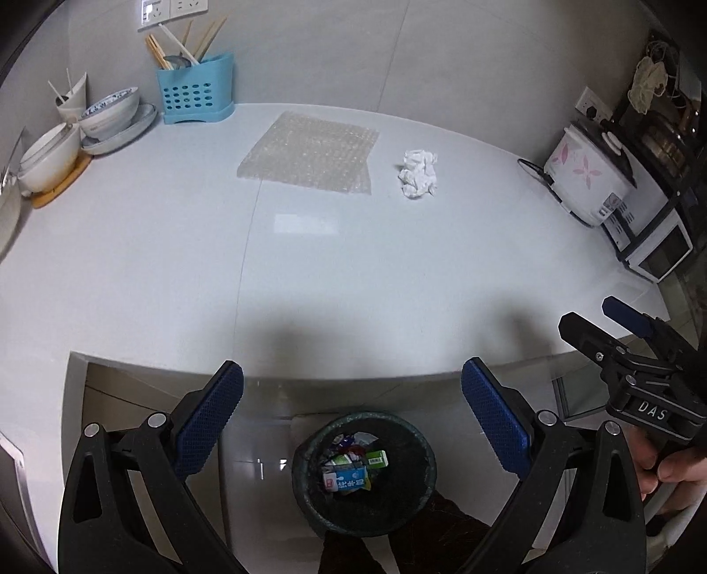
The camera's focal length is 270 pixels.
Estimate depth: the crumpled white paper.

It's 13.9 inches away.

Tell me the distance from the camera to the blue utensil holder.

Depth: 13.5 inches.

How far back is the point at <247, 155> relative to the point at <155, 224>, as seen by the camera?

I'd say 3.4 inches.

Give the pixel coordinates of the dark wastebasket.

<363, 475>

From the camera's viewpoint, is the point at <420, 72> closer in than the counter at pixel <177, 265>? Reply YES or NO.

NO.

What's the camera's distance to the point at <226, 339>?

8.6 inches or so.

